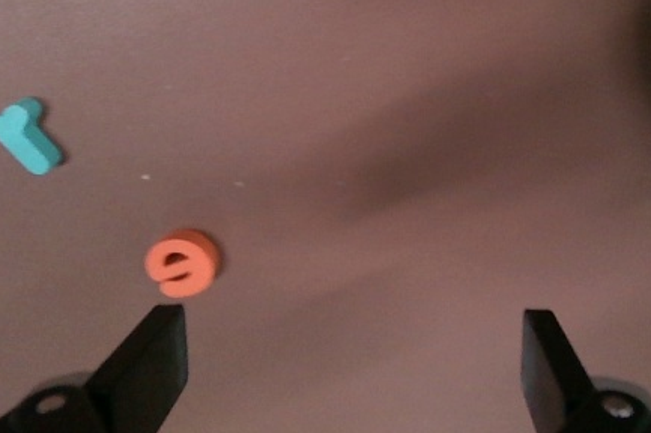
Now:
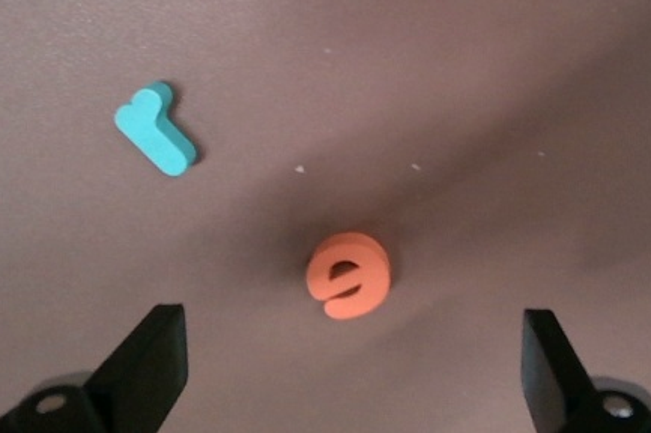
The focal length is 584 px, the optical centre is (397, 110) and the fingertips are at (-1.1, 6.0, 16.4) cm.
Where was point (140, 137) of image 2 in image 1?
[9, 142]
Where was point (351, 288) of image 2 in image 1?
[182, 274]
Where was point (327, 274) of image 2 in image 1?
[162, 262]
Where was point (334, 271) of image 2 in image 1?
[168, 260]
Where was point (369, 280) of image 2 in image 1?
[196, 269]
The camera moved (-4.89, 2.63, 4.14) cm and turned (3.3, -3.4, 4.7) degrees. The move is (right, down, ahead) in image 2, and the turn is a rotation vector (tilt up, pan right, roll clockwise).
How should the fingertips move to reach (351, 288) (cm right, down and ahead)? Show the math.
Same point in image 1: (182, 274)
Lens distortion: small
Corrected for the turn = (182, 274) rotated by (-3.3, 3.4, -4.7) degrees = (232, 323)
Shift in x = 232 - 351 = -119 px
Pixels from centre = 232 - 397 = -165 px
Depth = (focal length * move right - pixels from centre * move ahead) / shift = (584 * (-4.89) - (-165) * 4.14) / (-119) = (-2855.76 - (-683.1)) / (-119) = -2172.66 / (-119) = 18.3 cm
Right of the camera = (x - centre x) * depth / focal length = (351 - 397) * 18.3 / 584 = -1.4 cm
Down from the camera = (y - centre y) * depth / focal length = (288 - 110) * 18.3 / 584 = 5.6 cm
From the fingertips = (right, down, depth) - fingertips = (-1.4, 5.6, 18.3) - (-1.1, 6.0, 16.4) = (-0.3, -0.4, 1.9) cm
If I closed now, would that point be between the fingertips? no
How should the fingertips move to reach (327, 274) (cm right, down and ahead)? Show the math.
Same point in image 1: (162, 262)
Lens distortion: small
Corrected for the turn = (162, 262) rotated by (-3.3, 3.4, -4.7) degrees = (212, 312)
Shift in x = 212 - 327 = -115 px
Pixels from centre = 212 - 397 = -185 px
Depth = (focal length * move right - pixels from centre * move ahead) / shift = (584 * (-4.89) - (-185) * 4.14) / (-115) = (-2855.76 - (-765.9)) / (-115) = -2089.86 / (-115) = 18.2 cm
Right of the camera = (x - centre x) * depth / focal length = (327 - 397) * 18.2 / 584 = -2.2 cm
Down from the camera = (y - centre y) * depth / focal length = (274 - 110) * 18.2 / 584 = 5.1 cm
From the fingertips = (right, down, depth) - fingertips = (-2.2, 5.1, 18.2) - (-1.1, 6.0, 16.4) = (-1.1, -0.9, 1.8) cm
If I closed now, would that point be between the fingertips? no
